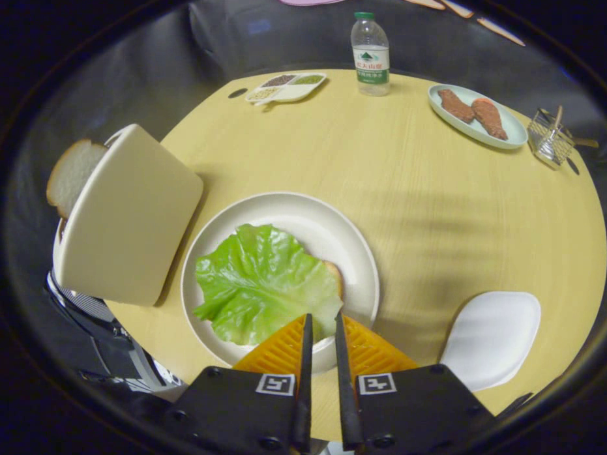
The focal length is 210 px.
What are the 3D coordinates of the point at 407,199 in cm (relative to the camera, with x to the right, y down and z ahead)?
(11.9, -3.9, 22.5)

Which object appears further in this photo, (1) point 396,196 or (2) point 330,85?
(2) point 330,85

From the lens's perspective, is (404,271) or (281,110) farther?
(281,110)

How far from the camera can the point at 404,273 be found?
193 millimetres

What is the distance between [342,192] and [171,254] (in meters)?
0.247

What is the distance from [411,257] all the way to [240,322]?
0.179 meters

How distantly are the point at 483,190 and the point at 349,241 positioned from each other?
202 mm

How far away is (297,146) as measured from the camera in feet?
0.985

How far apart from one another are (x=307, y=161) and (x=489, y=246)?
26.5cm

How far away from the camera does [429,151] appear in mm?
245

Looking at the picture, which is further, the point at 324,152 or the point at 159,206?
the point at 324,152

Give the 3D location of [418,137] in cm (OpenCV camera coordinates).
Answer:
(16.6, -15.9, 26.0)

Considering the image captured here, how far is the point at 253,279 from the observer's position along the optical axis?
0.588ft

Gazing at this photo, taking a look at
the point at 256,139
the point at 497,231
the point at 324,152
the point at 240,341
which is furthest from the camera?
the point at 256,139

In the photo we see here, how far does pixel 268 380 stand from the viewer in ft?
0.204

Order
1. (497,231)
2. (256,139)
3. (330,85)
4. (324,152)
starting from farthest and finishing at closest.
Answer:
(330,85) > (256,139) > (324,152) > (497,231)

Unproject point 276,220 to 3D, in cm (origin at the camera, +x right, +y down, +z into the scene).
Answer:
(-3.0, -0.9, 23.9)

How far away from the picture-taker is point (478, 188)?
206mm

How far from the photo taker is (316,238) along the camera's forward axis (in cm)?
22.0

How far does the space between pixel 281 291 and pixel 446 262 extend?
0.169 metres

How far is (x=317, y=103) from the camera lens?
34.5cm

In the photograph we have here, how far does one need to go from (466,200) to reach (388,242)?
0.124 metres

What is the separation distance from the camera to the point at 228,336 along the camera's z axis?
0.157 meters
